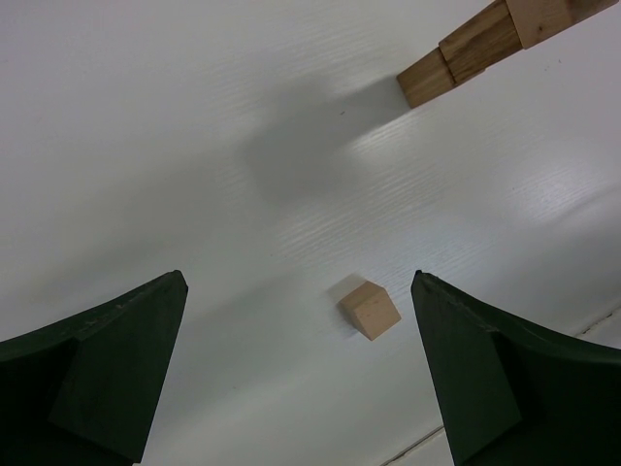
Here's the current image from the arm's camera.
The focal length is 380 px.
How wide do my fingers need to spread to hold the block at 372,311? around 1.3 in
please estimate depth for the block at 372,311 around 11.1 in
